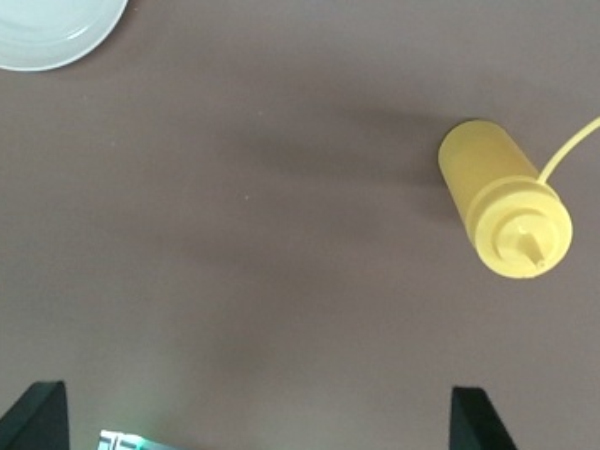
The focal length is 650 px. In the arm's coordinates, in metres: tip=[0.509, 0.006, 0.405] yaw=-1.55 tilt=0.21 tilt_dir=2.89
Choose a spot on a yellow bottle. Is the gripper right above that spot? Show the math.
Yellow bottle: at (514, 216)
Going straight down, the gripper lands at: (316, 84)
Offset right in the picture ≈ 0.128 m
Offset up in the picture ≈ -0.050 m
Picture right, in the arm's axes = (cos(yaw), sin(yaw)) = (cos(-1.55), sin(-1.55)) = (0.021, -1.000)
Picture up, in the arm's axes = (-sin(yaw), cos(yaw)) = (1.000, 0.021)
Move = offset right × picture right + offset up × picture up = 0.128 × (0.021, -1.000) + (-0.050) × (1.000, 0.021) = (-0.047, -0.129) m
New position = tip + move = (0.509, 0.006) + (-0.047, -0.129) = (0.462, -0.123) m
Length of the move = √((-0.047)² + (-0.129)²) = 0.137 m
Lined up (within 0.02 m)? 0.137 ≥ 0.02, so no
